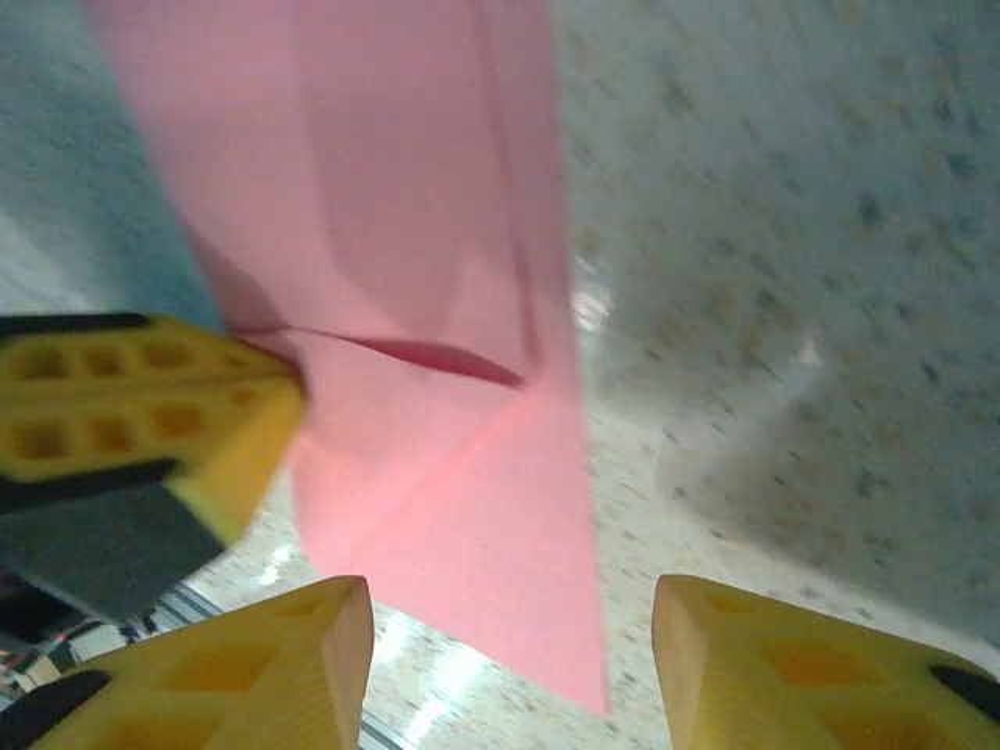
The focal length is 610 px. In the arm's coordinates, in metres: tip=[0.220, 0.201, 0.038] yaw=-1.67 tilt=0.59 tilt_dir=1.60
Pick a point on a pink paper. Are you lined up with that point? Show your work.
Pink paper: at (355, 152)
Where the gripper would land: (599, 498)
Gap right in the image ≈ -0.050 m
Gap up in the image ≈ 0.057 m
Image right, in the arm's axes = (cos(yaw), sin(yaw)) = (cos(-1.67), sin(-1.67)) = (-0.099, -0.995)
Image up, in the arm's axes = (-sin(yaw), cos(yaw)) = (0.995, -0.099)
Move = gap right × image right + gap up × image up = -0.050 × (-0.099, -0.995) + 0.057 × (0.995, -0.099) = (0.062, 0.044) m
Target = tip + move = (0.220, 0.201) + (0.062, 0.044) = (0.282, 0.245) m
Length of the move = √(0.062² + 0.044²) = 0.076 m
Lined up (within 0.02 m)? 0.076 ≥ 0.02, so no
